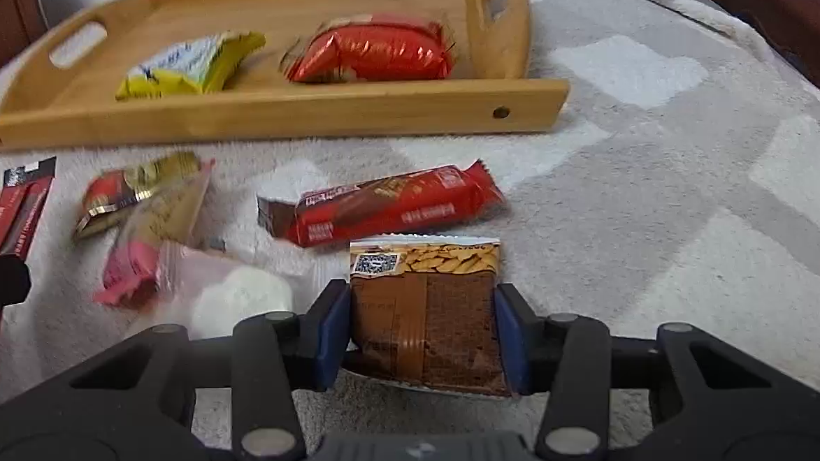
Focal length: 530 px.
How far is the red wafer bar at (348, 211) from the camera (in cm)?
20.3
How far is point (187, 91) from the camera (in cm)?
26.4
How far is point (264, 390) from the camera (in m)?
0.070
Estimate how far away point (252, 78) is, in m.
0.300
